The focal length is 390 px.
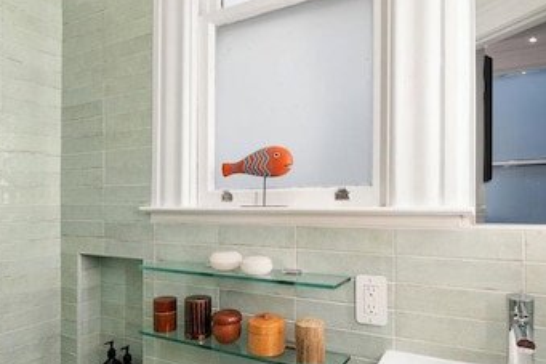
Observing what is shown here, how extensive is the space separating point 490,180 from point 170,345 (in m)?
1.13

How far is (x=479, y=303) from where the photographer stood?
0.95m

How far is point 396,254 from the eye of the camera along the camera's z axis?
3.39ft

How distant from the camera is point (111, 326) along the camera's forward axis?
159 cm

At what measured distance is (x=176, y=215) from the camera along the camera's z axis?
4.38 ft

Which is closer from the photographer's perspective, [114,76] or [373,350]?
[373,350]

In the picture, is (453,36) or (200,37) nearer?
(453,36)

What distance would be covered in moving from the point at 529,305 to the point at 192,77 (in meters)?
1.15

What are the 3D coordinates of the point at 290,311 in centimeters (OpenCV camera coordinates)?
(5, 39, 115)

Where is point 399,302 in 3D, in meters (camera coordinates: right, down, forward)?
(0.32, 0.31, 1.02)

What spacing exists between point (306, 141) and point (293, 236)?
0.31m

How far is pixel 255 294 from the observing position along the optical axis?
121 centimetres

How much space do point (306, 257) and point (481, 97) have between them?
2.06 feet

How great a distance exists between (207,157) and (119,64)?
0.52 metres

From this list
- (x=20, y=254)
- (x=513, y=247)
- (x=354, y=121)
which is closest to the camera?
(x=513, y=247)

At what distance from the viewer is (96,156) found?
4.95 feet

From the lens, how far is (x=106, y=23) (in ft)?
4.98

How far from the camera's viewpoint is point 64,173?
5.21 ft

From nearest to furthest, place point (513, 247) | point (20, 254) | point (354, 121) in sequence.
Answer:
point (513, 247), point (354, 121), point (20, 254)

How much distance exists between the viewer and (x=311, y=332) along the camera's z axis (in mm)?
1016

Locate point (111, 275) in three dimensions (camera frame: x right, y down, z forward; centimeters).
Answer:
(-70, 40, 161)

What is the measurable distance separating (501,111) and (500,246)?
363 mm

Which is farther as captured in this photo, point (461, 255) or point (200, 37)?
point (200, 37)
